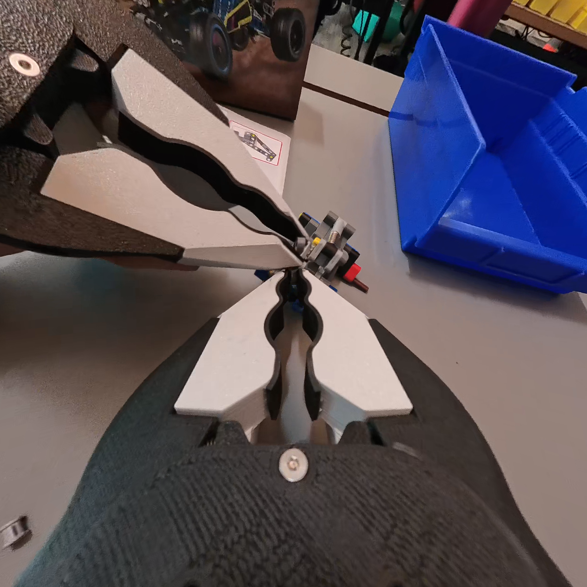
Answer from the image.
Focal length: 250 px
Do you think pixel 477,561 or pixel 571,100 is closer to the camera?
pixel 477,561
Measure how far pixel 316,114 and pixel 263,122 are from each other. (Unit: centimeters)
8.3
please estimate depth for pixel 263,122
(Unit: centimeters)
29.3
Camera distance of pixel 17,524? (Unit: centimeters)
10.2
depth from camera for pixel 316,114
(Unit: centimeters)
32.9
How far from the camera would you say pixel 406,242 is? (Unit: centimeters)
23.2
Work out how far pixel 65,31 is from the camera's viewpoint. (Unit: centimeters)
7.5
